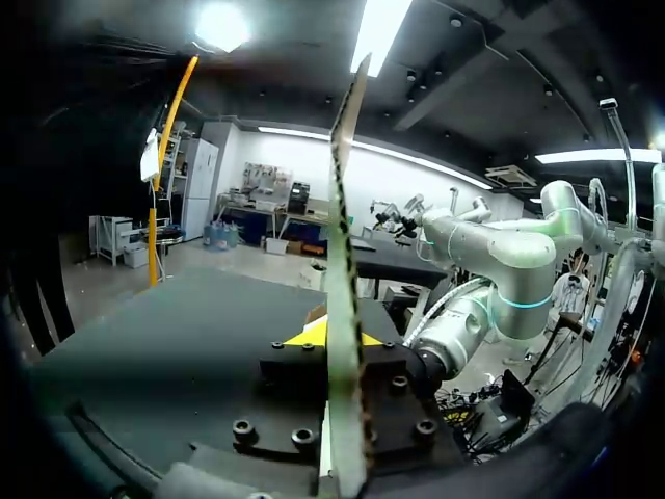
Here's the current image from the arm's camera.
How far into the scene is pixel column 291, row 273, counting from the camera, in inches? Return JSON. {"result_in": 122.1}
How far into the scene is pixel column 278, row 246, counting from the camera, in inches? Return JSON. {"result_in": 158.7}
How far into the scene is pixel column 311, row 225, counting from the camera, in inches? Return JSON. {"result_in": 176.9}
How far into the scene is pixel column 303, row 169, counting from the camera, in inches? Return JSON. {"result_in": 180.4}
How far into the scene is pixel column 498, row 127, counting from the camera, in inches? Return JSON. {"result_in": 112.4}
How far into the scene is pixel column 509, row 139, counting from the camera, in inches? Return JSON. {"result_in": 120.3}
